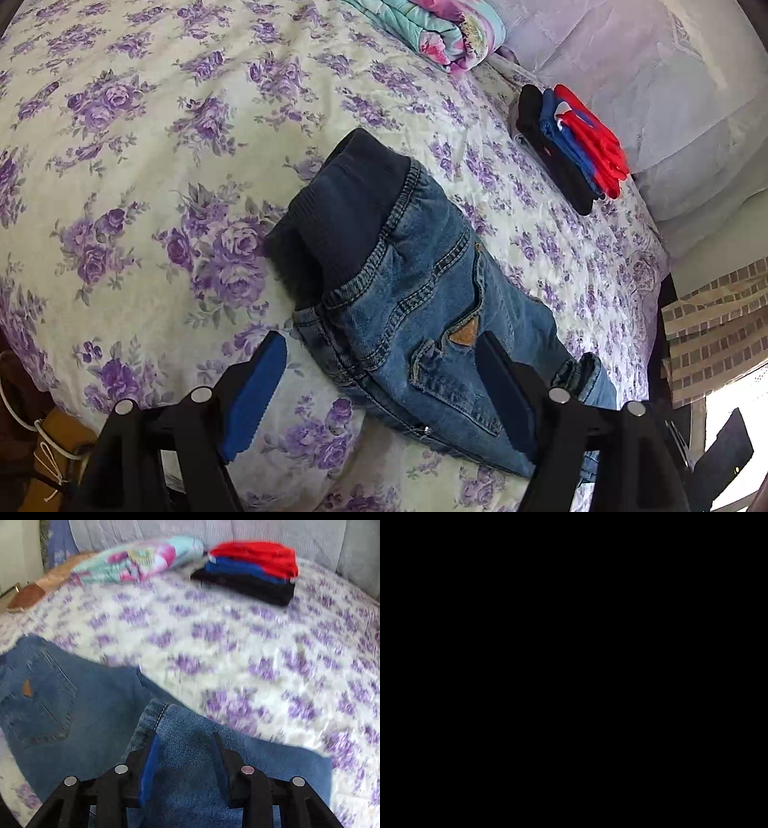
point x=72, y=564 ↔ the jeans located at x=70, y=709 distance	89.5 cm
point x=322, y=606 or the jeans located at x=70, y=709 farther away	point x=322, y=606
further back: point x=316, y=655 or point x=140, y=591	point x=140, y=591
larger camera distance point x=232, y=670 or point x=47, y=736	point x=232, y=670
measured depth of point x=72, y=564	61.2 cm
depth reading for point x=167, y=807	9.5 cm
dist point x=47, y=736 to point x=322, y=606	75.5 cm
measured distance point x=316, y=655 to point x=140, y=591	43.4 cm
